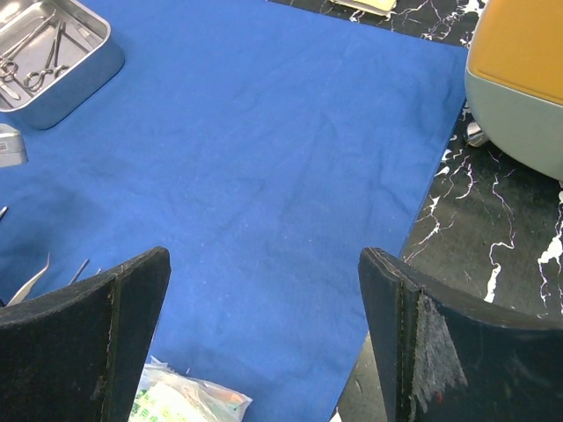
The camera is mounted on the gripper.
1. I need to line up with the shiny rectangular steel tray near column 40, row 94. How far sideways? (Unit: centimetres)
25.2 left
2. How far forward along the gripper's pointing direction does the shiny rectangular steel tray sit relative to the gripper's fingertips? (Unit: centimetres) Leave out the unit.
26.1
